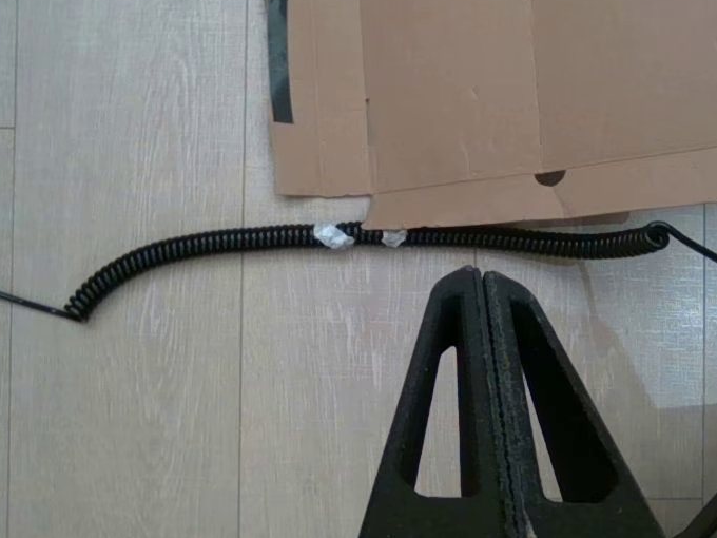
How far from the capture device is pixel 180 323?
62.2 centimetres

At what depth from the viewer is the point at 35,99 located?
646 millimetres

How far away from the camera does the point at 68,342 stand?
2.064 ft

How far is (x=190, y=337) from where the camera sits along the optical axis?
62.1 cm

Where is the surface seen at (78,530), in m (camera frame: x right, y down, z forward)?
(-0.249, 0.234, 0.617)

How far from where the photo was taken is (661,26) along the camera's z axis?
512 mm

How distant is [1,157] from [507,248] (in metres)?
0.46

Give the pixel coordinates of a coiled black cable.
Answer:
(379, 236)

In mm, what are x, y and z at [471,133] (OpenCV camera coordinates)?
(97, -114, 582)

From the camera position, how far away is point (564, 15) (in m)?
0.55

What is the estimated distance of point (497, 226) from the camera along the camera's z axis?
1.927ft

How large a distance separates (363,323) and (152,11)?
0.33 metres

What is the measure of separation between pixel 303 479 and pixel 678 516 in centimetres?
33.6

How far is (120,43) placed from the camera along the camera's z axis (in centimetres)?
64.3

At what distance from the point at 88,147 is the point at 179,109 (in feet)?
0.29
